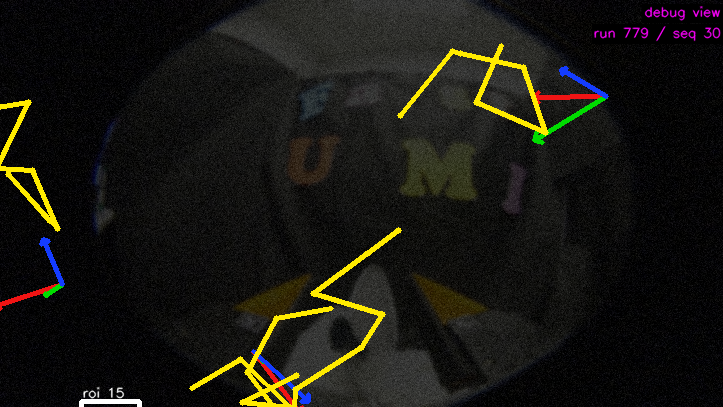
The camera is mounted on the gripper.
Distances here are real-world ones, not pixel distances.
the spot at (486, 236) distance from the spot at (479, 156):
0.477 m.
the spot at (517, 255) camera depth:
0.708 m.
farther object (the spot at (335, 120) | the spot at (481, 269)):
The spot at (335, 120).
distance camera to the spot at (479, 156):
0.799 m.
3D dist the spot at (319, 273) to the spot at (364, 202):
0.554 m.
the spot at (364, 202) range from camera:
0.952 m.
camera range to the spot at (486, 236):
0.780 m.
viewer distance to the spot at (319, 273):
0.992 m.
